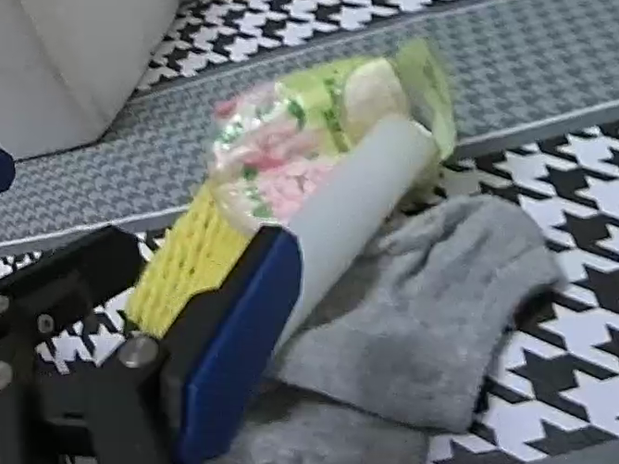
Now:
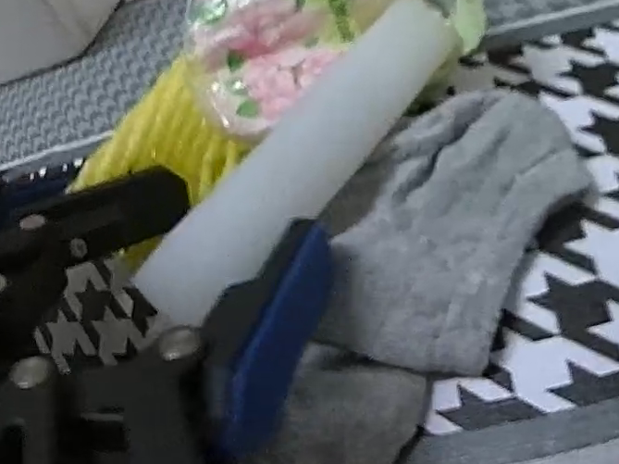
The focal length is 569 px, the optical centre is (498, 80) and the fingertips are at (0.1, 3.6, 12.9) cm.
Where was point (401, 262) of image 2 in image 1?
[400, 338]
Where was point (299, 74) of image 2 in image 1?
[303, 182]
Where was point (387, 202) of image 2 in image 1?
[387, 288]
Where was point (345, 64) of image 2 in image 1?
[341, 172]
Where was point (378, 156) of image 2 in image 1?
[376, 249]
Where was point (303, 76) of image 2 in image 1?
[307, 183]
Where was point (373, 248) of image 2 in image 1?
[376, 326]
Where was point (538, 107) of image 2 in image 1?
[516, 210]
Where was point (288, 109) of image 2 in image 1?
[295, 211]
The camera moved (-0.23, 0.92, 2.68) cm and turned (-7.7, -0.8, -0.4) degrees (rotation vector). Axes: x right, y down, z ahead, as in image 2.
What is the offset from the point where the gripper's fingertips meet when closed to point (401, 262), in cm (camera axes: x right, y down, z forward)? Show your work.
In image 1: (400, 338)
Lens distortion: too large to triangulate
Depth: about 11.9 cm
Right of the camera: about -2.1 cm
Down from the camera: about 4.0 cm
From the fingertips = (right, down, depth) - fingertips = (-2.1, 4.0, 11.9) - (0.1, 3.6, 12.9) = (-2.2, 0.4, -1.0) cm
If I closed now, would that point be between the fingertips? maybe
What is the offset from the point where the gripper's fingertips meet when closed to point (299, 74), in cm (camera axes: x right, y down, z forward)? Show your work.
In image 1: (303, 182)
Lens distortion: too large to triangulate
Depth: about 15.0 cm
Right of the camera: about -5.5 cm
Down from the camera: about -0.2 cm
From the fingertips = (right, down, depth) - fingertips = (-5.5, -0.2, 15.0) - (0.1, 3.6, 12.9) = (-5.6, -3.8, 2.1) cm
If I closed now, would that point be between the fingertips? no
